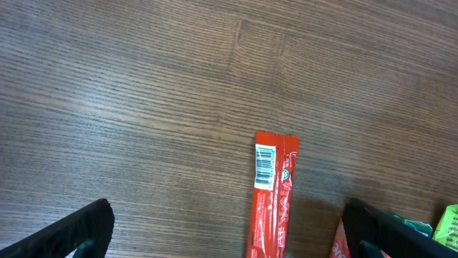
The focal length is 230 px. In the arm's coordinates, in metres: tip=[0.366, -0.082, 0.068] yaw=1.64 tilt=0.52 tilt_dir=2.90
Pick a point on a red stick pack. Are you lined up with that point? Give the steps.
Red stick pack: at (277, 147)
Where the gripper would land: (210, 178)
Gap right in the picture ≈ 0.050 m
Gap up in the picture ≈ 0.024 m
Picture right, in the arm's axes = (cos(yaw), sin(yaw)) = (cos(1.64), sin(1.64)) = (-0.069, 0.998)
Picture up, in the arm's axes = (-sin(yaw), cos(yaw)) = (-0.998, -0.069)
Move = gap right × picture right + gap up × picture up = 0.050 × (-0.069, 0.998) + 0.024 × (-0.998, -0.069) = (-0.027, 0.048) m
Target = tip + move = (0.366, -0.082) + (-0.027, 0.048) = (0.339, -0.034) m
Distance to move = √((-0.027)² + 0.048²) = 0.055 m
Lined up (within 0.02 m)? 0.055 ≥ 0.02, so no
